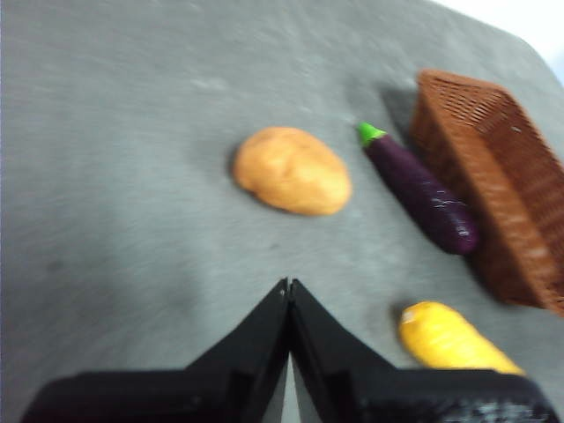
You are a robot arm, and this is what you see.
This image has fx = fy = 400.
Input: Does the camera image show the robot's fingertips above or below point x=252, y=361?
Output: above
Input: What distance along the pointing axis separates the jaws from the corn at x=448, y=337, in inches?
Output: 5.1 inches
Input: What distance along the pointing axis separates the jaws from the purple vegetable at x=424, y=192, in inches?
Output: 9.7 inches
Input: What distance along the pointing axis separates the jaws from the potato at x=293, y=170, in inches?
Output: 6.5 inches
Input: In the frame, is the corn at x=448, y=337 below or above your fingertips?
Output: below
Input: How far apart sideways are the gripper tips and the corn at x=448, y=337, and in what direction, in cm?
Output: 11.8 centimetres right
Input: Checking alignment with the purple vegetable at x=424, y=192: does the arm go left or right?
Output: right
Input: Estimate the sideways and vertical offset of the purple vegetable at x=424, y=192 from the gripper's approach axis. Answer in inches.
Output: 5.1 inches right, then 1.7 inches down
